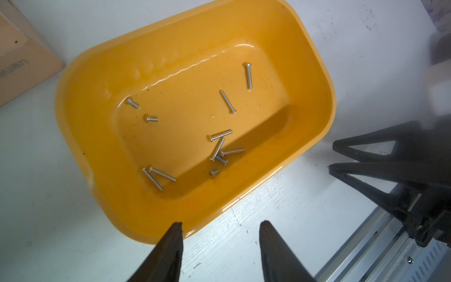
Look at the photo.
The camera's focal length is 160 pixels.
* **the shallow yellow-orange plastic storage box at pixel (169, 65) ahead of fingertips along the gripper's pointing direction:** 0.146 metres.
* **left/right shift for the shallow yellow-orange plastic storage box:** Left 0.064 metres.
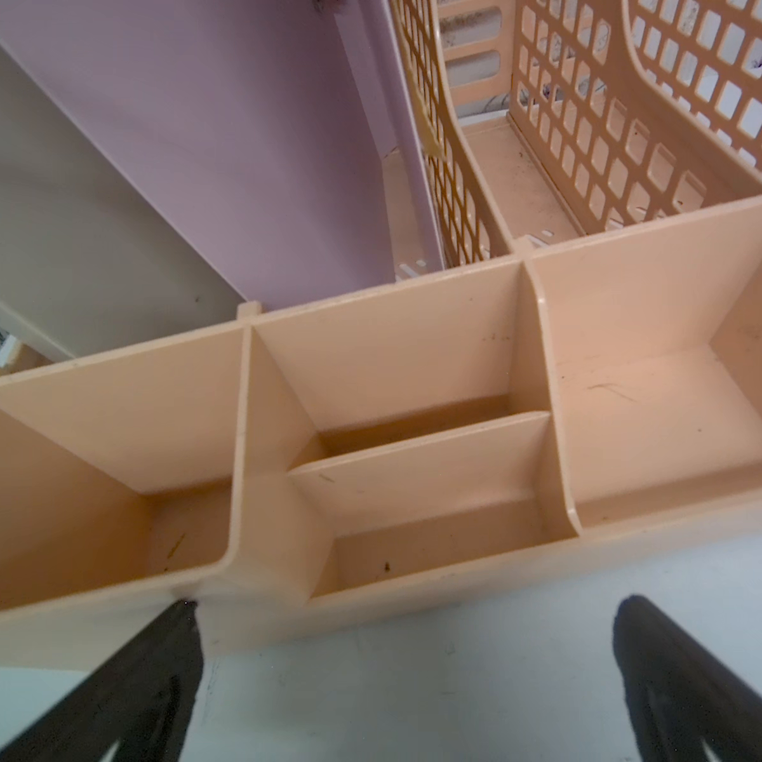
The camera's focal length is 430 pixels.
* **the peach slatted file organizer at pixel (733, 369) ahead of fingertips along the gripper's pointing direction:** 0.076 metres.
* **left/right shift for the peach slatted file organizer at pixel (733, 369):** Right 0.116 metres.
